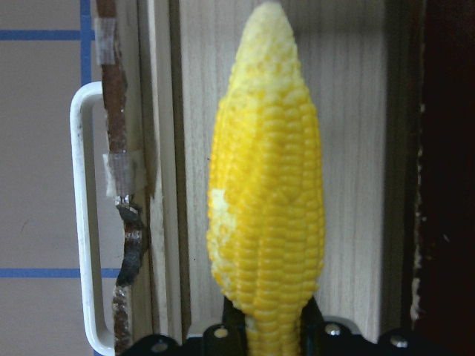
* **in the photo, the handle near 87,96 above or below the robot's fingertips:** Above
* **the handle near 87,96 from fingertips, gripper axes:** Left 10.0 centimetres / up 10.0 centimetres / forward 4.8 centimetres
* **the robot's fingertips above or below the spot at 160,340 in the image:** Above
